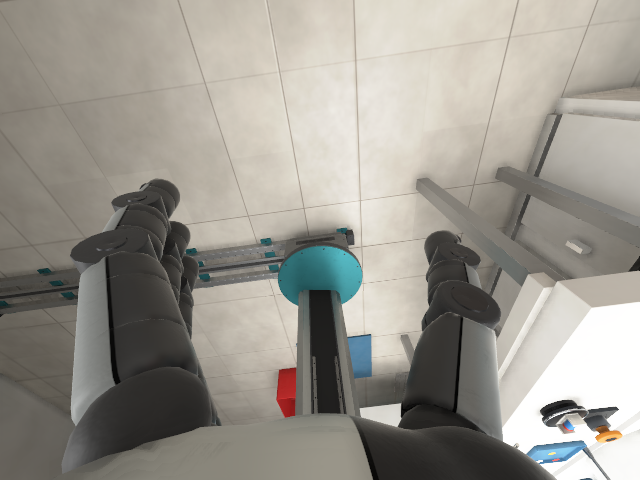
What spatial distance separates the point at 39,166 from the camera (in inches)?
42.37

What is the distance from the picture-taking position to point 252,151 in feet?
3.582

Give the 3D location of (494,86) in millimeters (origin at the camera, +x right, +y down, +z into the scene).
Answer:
(739, -650, 1004)

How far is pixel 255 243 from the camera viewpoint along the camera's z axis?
1.365 metres

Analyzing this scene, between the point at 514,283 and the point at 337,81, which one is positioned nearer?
the point at 337,81

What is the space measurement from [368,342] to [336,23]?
77.00 inches

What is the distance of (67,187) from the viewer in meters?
1.134

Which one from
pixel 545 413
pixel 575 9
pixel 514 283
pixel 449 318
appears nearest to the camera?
pixel 449 318

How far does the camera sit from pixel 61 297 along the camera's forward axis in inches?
58.98

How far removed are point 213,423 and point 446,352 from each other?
0.213ft

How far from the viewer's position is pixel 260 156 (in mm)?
1106

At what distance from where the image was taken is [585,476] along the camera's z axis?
124.8cm

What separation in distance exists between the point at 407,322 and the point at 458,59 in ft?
5.339

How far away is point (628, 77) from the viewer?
101.3 centimetres

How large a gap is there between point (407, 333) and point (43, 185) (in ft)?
7.832

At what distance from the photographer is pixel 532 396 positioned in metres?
0.681

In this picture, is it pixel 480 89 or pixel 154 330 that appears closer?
pixel 154 330

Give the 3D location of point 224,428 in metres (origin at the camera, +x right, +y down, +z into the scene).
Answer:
(-0.014, 0.028, 0.036)

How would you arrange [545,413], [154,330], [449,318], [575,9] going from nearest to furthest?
1. [154,330]
2. [449,318]
3. [545,413]
4. [575,9]

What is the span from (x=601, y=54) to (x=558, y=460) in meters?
1.695

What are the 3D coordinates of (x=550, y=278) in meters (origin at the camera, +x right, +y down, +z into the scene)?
(0.558, 0.093, 0.574)

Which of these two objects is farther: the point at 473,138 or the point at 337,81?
the point at 473,138

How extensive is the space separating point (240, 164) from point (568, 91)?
1485mm
